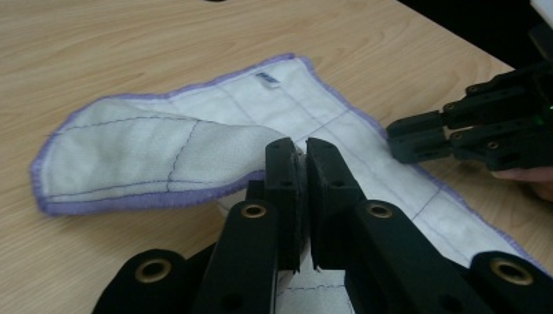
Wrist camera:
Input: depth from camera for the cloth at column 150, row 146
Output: 133 mm
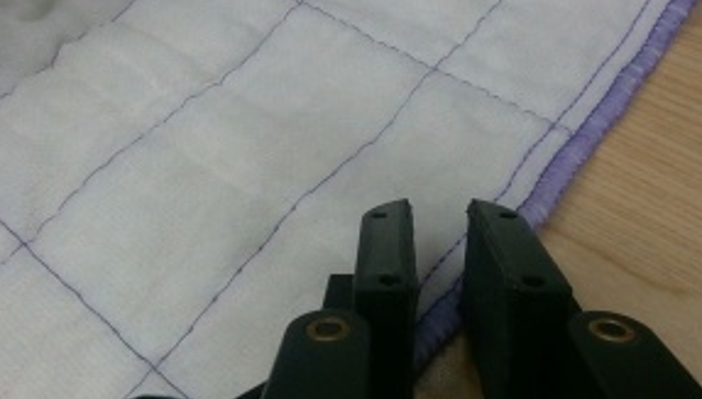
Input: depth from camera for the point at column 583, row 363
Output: 60 mm
